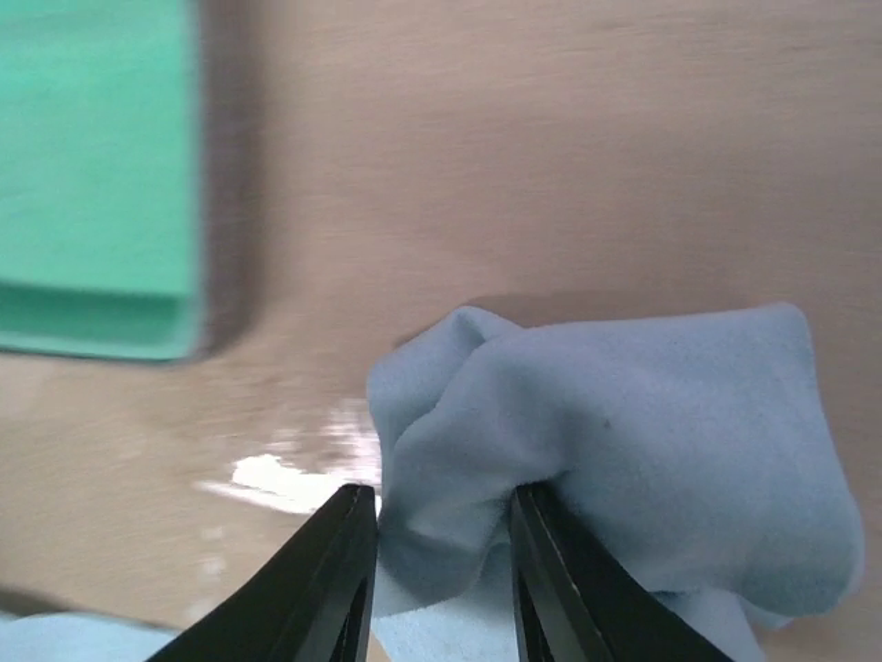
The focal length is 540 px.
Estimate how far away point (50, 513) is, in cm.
12.7
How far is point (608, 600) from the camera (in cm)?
5.7
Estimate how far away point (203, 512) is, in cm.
11.6
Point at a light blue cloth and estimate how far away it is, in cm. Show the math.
Pixel: (678, 430)
Edges: (383, 486), (844, 482)
Size in the image = √((844 - 383)² + (486 - 482)²) = 461 px
Physical size ≈ 7.1 cm
Distance = focal length · physical size / size in the image = 540 · 7.1 / 461 = 8.3 cm
